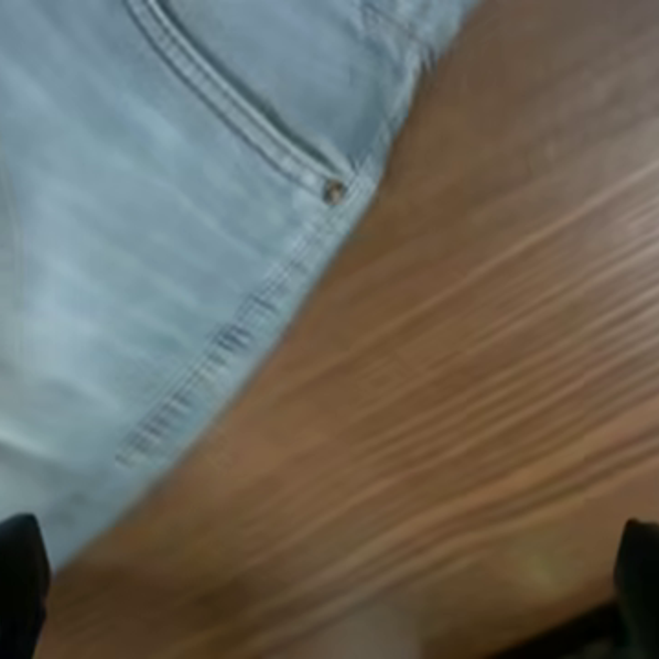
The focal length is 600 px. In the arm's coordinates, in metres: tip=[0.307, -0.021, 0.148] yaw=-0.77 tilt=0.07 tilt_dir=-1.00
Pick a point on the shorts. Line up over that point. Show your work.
Shorts: at (4, 240)
Spot straight below the gripper: (319, 241)
Error right in the picture: about -0.124 m
Error up in the picture: about 0.002 m
Picture right, in the arm's axes = (cos(yaw), sin(yaw)) = (cos(-0.77), sin(-0.77)) = (0.718, -0.696)
Picture up, in the arm's axes = (-sin(yaw), cos(yaw)) = (0.696, 0.718)
Move = error right * picture right + error up * picture up = -0.124 * (0.718, -0.696) + 0.002 * (0.696, 0.718) = (-0.088, 0.088) m
New position = tip + move = (0.307, -0.021) + (-0.088, 0.088) = (0.219, 0.067) m
Length of the move = sqrt((-0.088)^2 + 0.088^2) = 0.124 m
Lined up already (within 0.02 m)? 0.124 >= 0.02, so no
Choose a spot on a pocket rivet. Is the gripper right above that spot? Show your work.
Pocket rivet: at (335, 191)
Spot straight below the gripper: (319, 241)
Error right in the picture: about 0.007 m
Error up in the picture: about 0.020 m
Picture right, in the arm's axes = (cos(yaw), sin(yaw)) = (cos(-0.77), sin(-0.77)) = (0.718, -0.696)
Picture up, in the arm's axes = (-sin(yaw), cos(yaw)) = (0.696, 0.718)
Move = error right * picture right + error up * picture up = 0.007 * (0.718, -0.696) + 0.020 * (0.696, 0.718) = (0.019, 0.009) m
New position = tip + move = (0.307, -0.021) + (0.019, 0.009) = (0.326, -0.012) m
Length of the move = sqrt(0.019^2 + 0.009^2) = 0.021 m
Lined up (within 0.02 m)? 0.021 >= 0.02, so no
